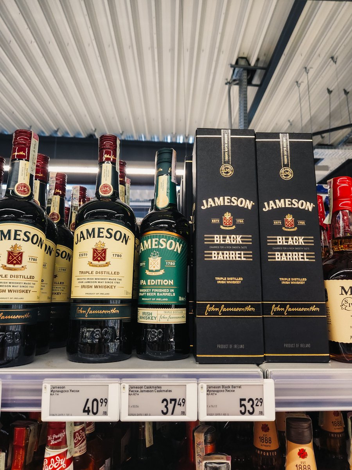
Operator: Say the depth of the price tag at pixel x=80, y=400. Answer in a sentence.
Robot: The distance from the camera to the price tag at pixel x=80, y=400 is 522 mm.
Operator: Let me know the depth of the surface at x=258, y=299. Answer in a sentence.
Robot: Relative to the camera, the surface at x=258, y=299 sits at a depth of 595 mm.
Operator: Is the gap between the camera and the red foil cap at pixel x=22, y=144 smaller than 1000 mm?
Robot: yes
Operator: Is the surface at x=64, y=265 nearer to the point the photo was taken from than the surface at x=118, y=243?
Robot: no
Operator: What is the depth value of the jameson black barrel gift box at pixel x=226, y=247? Answer in a sentence.
Robot: From the viewpoint of this photo, the jameson black barrel gift box at pixel x=226, y=247 is 607 mm away.
Operator: Range to the surface at x=347, y=205? Answer in a sentence.
Robot: The camera sees the surface at x=347, y=205 at a depth of 645 mm.
